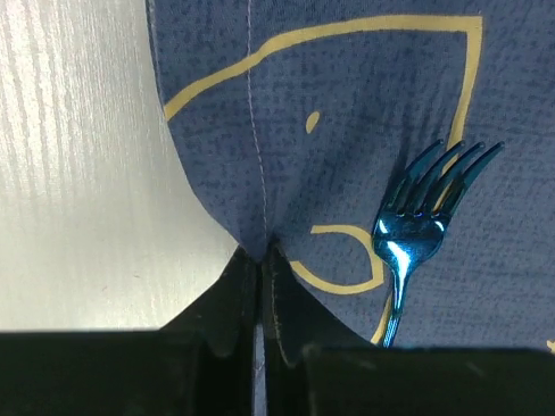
1. Give the depth of the placemat at (x=342, y=73) relative to the camera. In cm, please. Answer in a sentence.
From the viewpoint of this photo, the placemat at (x=342, y=73) is 11.7 cm away.
2. Tell me the distance from the camera to point (x=528, y=224). In cm, please. Answer in a sentence.
From the viewpoint of this photo, point (x=528, y=224) is 14.8 cm away.
3. how far apart the placemat at (x=342, y=73) and point (x=528, y=224)
In cm, please. Answer in a sentence.
A straight line from the placemat at (x=342, y=73) to point (x=528, y=224) would be 8.3 cm long.
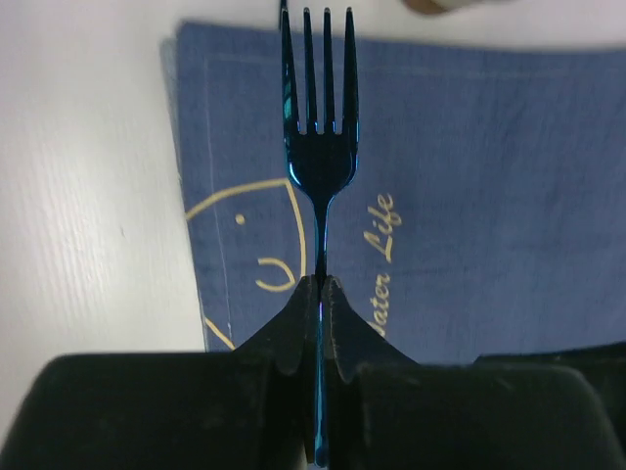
4. Give the depth of point (x=244, y=203) relative to the camera. In cm, please. Answer in a sentence.
From the viewpoint of this photo, point (x=244, y=203) is 29.9 cm away.
5. Tell me the distance from the camera to the shiny blue fork at (x=320, y=147). In cm, please. Answer in a sentence.
From the viewpoint of this photo, the shiny blue fork at (x=320, y=147) is 12.1 cm away.
6. how far apart the dark blue placemat at (x=489, y=176) and the shiny blue fork at (x=320, y=147)
In cm, please. Answer in a sentence.
A straight line from the dark blue placemat at (x=489, y=176) to the shiny blue fork at (x=320, y=147) would be 26.7 cm long.
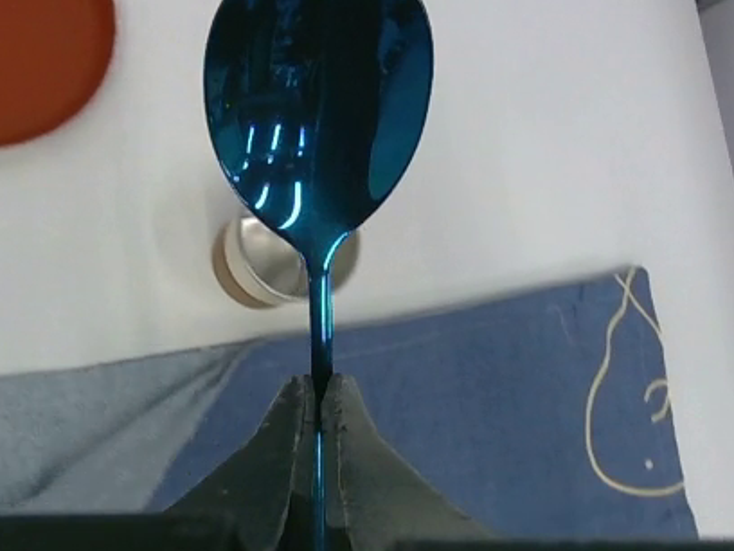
7. Give the depth of the white dinner table at (x=540, y=105) relative to the camera. In cm, please. Answer in a sentence.
From the viewpoint of this photo, the white dinner table at (x=540, y=105) is 62.6 cm away.
8. Tell me the distance from the camera to the shiny blue spoon at (x=319, y=87). In cm, please. Answer in a sentence.
From the viewpoint of this photo, the shiny blue spoon at (x=319, y=87) is 12.4 cm away.
9. how far apart the shiny blue spoon at (x=319, y=87) and point (x=11, y=85)
In cm, please. Answer in a sentence.
A straight line from the shiny blue spoon at (x=319, y=87) to point (x=11, y=85) would be 38.0 cm long.
